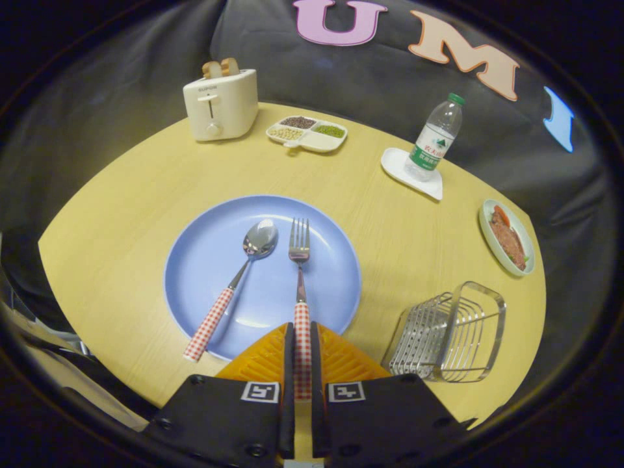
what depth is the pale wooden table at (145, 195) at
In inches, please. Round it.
Maybe 11 inches.
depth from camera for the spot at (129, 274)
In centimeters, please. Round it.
It's about 20 centimeters away.
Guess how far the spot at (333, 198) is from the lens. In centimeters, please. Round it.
Roughly 32 centimeters from the viewpoint.
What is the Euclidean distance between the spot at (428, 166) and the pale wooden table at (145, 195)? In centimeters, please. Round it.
52 centimeters
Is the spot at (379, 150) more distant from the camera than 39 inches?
No.
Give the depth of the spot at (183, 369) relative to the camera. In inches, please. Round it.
Around 6 inches.
